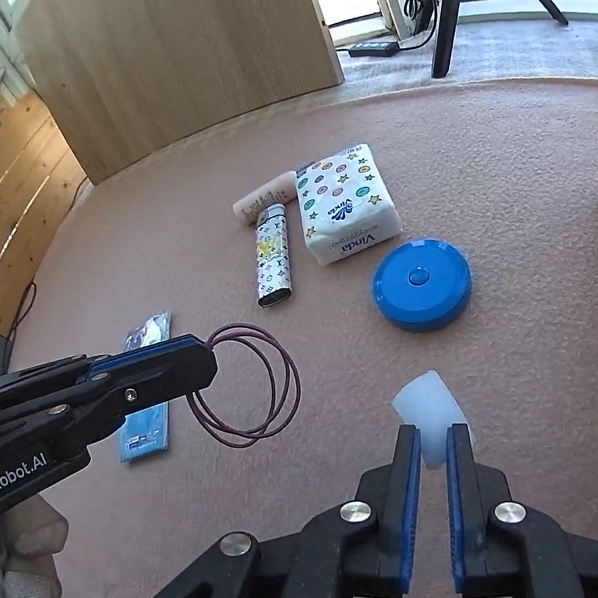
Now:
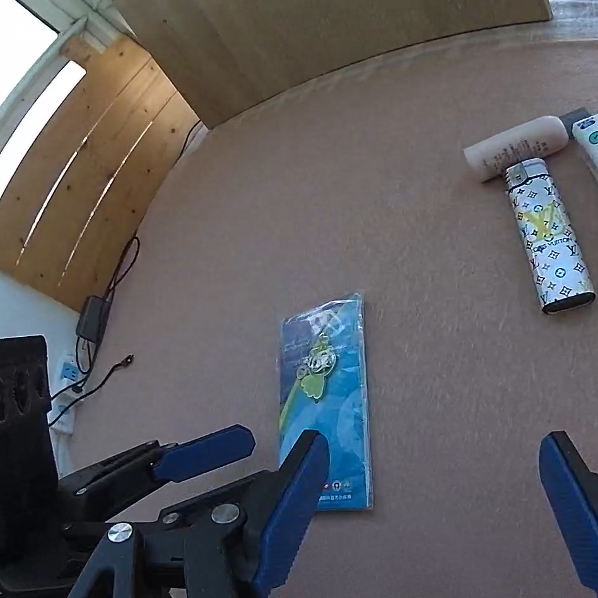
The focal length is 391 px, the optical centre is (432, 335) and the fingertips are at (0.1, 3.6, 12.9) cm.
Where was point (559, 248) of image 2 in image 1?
[272, 262]
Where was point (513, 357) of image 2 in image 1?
[243, 337]
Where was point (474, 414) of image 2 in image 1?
[220, 376]
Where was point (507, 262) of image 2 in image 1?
[250, 277]
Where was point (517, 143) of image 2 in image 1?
[265, 195]
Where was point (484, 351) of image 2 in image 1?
[229, 336]
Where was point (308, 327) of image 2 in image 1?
[138, 337]
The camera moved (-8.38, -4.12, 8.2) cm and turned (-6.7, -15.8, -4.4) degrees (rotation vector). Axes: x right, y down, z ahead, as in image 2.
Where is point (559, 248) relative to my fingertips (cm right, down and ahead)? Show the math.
Match in image 1: (272, 262)
Lens distortion: too large to triangulate
Depth by eye ≈ 15.4 cm
Right of the camera ≈ 5.3 cm
Down from the camera ≈ -3.7 cm
Offset = (right, down, depth) − fingertips = (5.3, -3.7, 15.4) − (0.1, 3.6, 12.9) = (5.2, -7.3, 2.5) cm
Would the fingertips close on that exact spot? no
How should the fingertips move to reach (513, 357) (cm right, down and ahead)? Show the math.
Match in image 1: (243, 337)
Lens distortion: too large to triangulate
Depth by eye ≈ 15.8 cm
Right of the camera = (x − centre x) × depth / focal length = (513 − 432) × 15.8 / 391 = 3.3 cm
Down from the camera = (y − centre y) × depth / focal length = (357 − 335) × 15.8 / 391 = 0.9 cm
Offset = (right, down, depth) − fingertips = (3.3, 0.9, 15.8) − (0.1, 3.6, 12.9) = (3.2, -2.7, 2.9) cm
Would the fingertips close on that exact spot? no
